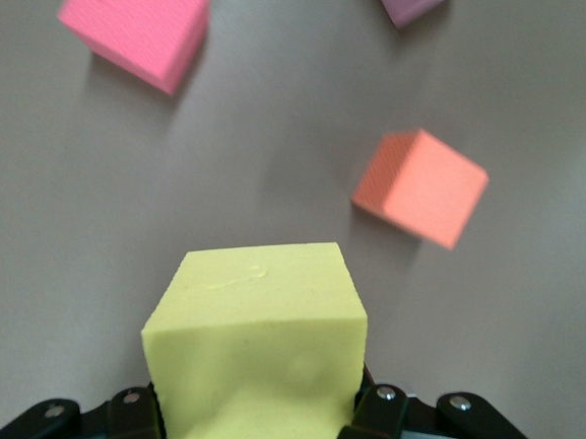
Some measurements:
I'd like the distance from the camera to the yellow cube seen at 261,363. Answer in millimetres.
approximately 107 mm
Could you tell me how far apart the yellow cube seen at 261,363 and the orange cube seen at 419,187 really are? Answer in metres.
approximately 0.198 m
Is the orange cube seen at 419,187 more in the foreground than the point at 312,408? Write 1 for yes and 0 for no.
0
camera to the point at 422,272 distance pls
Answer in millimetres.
approximately 346 mm
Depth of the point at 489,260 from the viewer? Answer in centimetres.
approximately 35.9 cm
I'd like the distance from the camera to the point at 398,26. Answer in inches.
approximately 12.2 in
